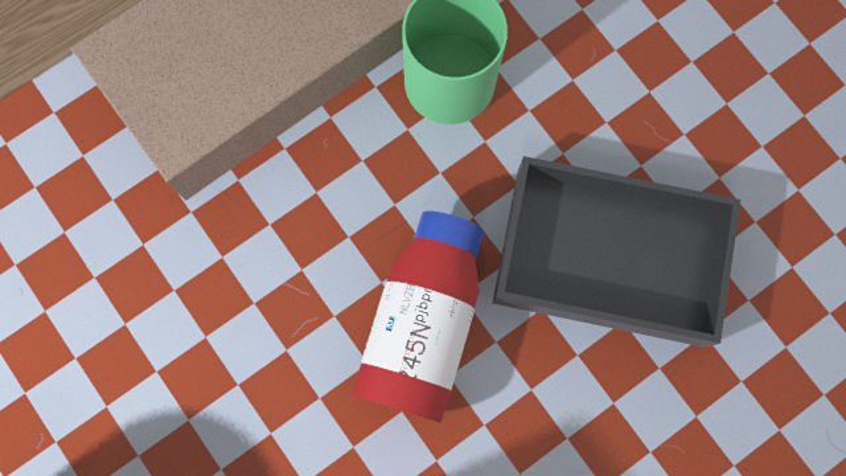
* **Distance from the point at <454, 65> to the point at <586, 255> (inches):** 4.5
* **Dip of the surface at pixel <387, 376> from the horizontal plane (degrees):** 20
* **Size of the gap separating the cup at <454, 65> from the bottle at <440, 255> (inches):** 2.0
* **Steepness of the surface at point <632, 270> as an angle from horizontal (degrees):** 0
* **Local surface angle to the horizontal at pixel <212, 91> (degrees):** 0
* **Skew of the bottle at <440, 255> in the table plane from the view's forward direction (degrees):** 15
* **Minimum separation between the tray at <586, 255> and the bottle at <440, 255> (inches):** 0.3
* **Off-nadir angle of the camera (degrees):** 11
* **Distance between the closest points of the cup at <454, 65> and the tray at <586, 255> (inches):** 1.3
